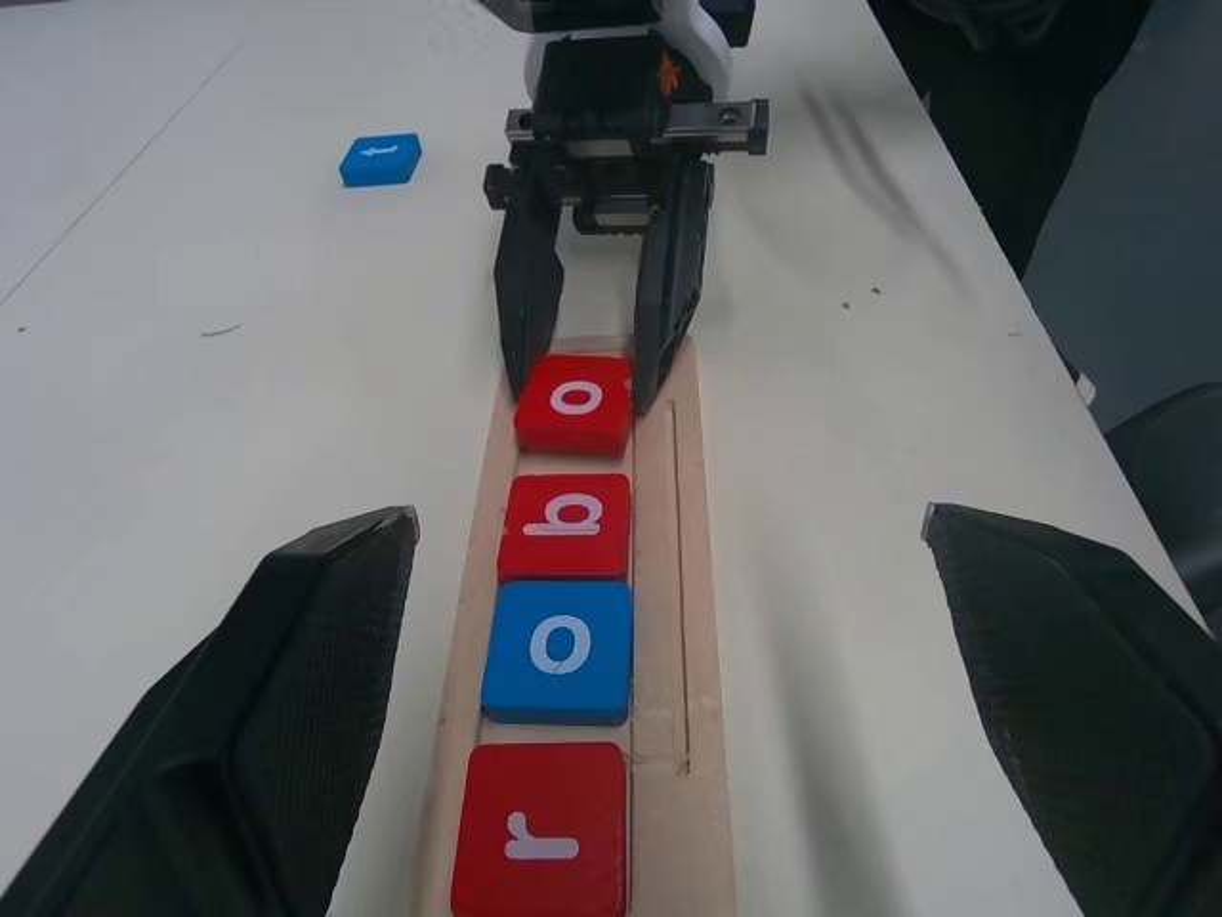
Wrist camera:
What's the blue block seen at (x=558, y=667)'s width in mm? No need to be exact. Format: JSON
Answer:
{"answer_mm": 30}
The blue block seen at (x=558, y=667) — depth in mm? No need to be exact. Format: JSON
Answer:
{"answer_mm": 157}
